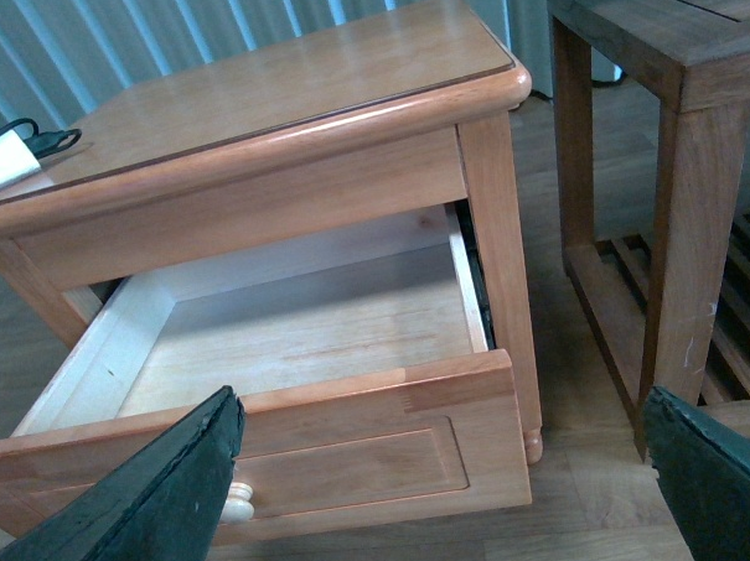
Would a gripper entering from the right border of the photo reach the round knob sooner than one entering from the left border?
No.

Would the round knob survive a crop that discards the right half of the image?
Yes.

